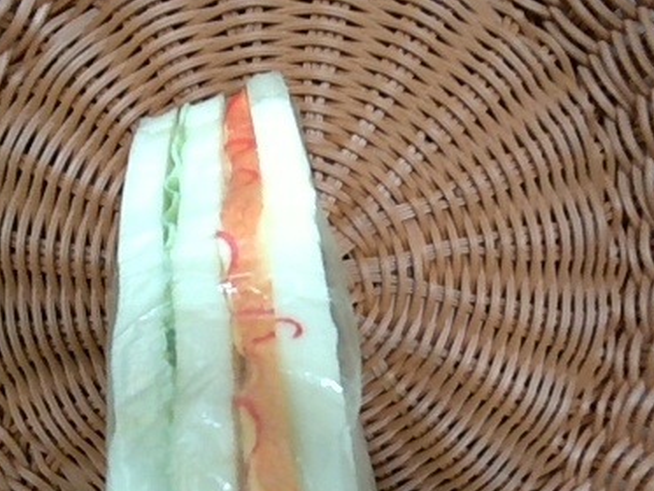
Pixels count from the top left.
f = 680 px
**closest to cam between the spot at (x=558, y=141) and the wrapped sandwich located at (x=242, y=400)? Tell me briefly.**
The wrapped sandwich located at (x=242, y=400), by the look of it.

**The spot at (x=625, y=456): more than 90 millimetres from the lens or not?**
yes

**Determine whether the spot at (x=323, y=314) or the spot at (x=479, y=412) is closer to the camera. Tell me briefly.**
Going with the spot at (x=323, y=314).

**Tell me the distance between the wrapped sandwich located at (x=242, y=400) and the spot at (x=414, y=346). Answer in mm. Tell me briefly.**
Close to 102 millimetres.

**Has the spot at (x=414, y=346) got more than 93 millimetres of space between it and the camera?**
yes

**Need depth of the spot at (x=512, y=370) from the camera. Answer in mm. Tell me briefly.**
Roughly 220 millimetres from the viewpoint.

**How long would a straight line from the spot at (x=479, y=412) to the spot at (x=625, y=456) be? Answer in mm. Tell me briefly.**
Straight line: 46 millimetres.

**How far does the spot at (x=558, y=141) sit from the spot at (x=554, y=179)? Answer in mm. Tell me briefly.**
Estimated: 12 millimetres.

